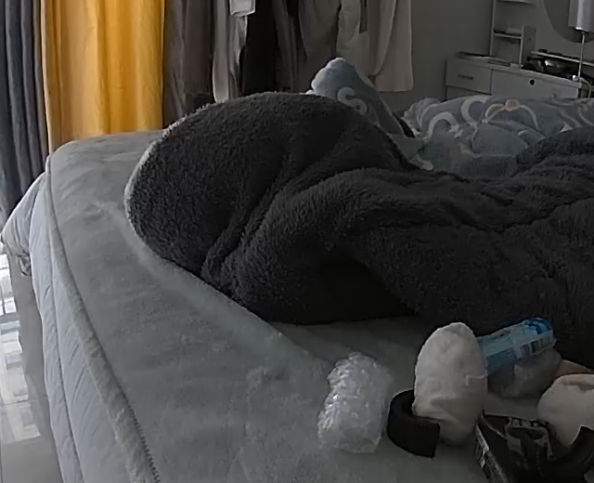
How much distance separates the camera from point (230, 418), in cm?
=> 32.8
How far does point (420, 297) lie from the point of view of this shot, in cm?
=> 43.4
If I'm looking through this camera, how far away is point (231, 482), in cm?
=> 27.7
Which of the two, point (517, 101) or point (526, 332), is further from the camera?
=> point (517, 101)
